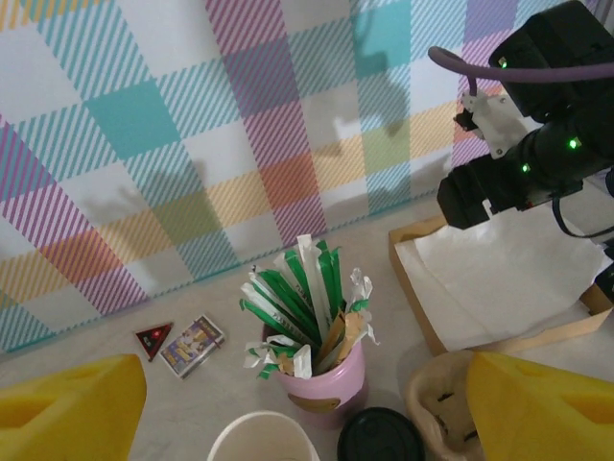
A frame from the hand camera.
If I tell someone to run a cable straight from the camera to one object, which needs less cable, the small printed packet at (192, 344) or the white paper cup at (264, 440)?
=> the white paper cup
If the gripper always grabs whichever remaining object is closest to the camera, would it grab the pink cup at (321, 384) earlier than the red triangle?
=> yes
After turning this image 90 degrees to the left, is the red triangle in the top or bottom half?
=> bottom
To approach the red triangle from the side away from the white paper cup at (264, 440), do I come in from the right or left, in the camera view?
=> left
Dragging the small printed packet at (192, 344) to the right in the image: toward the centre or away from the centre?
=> toward the centre
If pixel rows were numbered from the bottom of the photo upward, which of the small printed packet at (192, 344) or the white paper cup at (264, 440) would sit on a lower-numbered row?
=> the white paper cup
